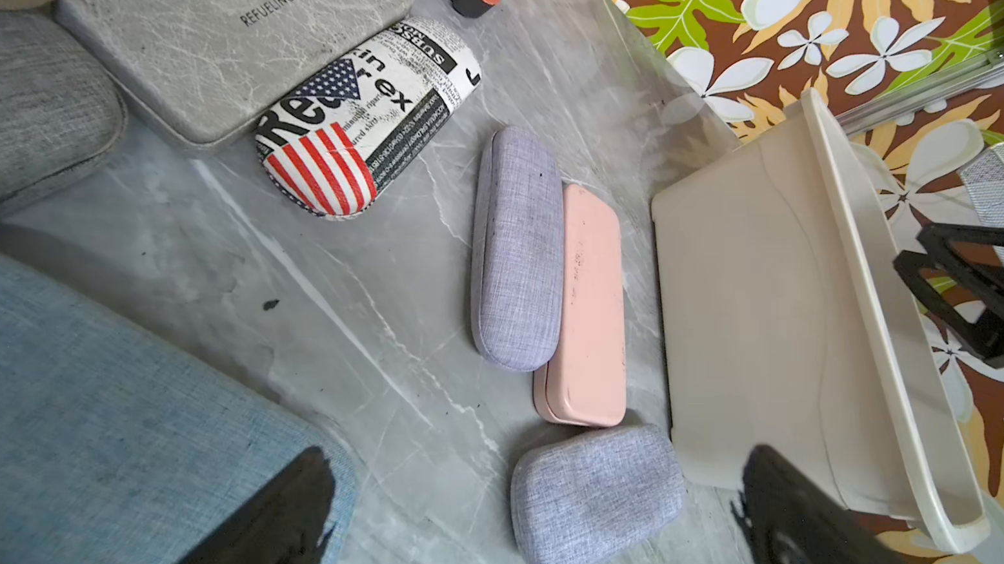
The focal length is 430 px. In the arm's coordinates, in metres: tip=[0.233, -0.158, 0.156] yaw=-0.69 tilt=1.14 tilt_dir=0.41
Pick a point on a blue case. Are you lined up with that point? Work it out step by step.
Blue case: pixel (86, 414)
Spot straight below the gripper: (298, 469)
Offset right in the picture ≈ -0.073 m
Offset up in the picture ≈ 0.013 m
Picture right, in the arm's axes = (cos(yaw), sin(yaw)) = (cos(-0.69), sin(-0.69)) = (0.771, -0.637)
Picture up, in the arm's axes = (-sin(yaw), cos(yaw)) = (0.637, 0.771)
Move = offset right · picture right + offset up · picture up = -0.073 · (0.771, -0.637) + 0.013 · (0.637, 0.771) = (-0.048, 0.057) m
Goal = tip + move = (0.233, -0.158) + (-0.048, 0.057) = (0.185, -0.101) m
Distance to move = √((-0.048)² + 0.057²) = 0.075 m
Lined up (within 0.02 m)? 0.075 ≥ 0.02, so no
